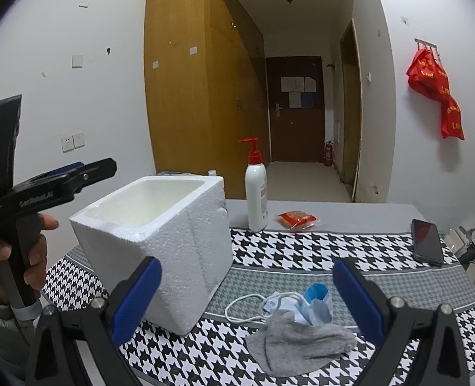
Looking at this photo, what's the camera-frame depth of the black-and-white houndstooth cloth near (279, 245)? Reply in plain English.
Roughly 40 cm.

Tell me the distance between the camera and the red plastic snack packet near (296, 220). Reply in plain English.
44 cm.

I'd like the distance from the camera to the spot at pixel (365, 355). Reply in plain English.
About 15 cm.

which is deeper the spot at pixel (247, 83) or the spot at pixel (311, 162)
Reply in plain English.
The spot at pixel (311, 162) is further.

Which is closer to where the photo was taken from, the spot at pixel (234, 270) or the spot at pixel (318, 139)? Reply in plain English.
The spot at pixel (234, 270) is nearer.

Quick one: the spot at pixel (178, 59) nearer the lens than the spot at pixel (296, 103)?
yes

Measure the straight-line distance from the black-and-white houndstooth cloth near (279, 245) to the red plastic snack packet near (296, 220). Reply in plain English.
Approximately 7 cm.

